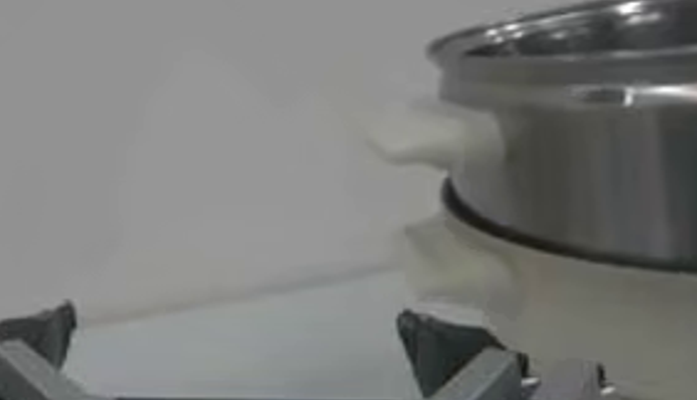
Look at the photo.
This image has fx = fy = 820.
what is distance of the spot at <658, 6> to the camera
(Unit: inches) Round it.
Measured from the camera, the spot at <658, 6> is 19 in away.
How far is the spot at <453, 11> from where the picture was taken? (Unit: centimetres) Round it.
The spot at <453, 11> appears at a camera distance of 69 cm.
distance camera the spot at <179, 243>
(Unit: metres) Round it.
From where the picture was taken, the spot at <179, 243> is about 0.69 m away.
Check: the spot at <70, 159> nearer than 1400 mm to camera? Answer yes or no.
yes
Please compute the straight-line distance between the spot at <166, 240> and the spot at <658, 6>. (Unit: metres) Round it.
The Euclidean distance from the spot at <166, 240> to the spot at <658, 6> measures 0.41 m.
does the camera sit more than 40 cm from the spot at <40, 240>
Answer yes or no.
yes
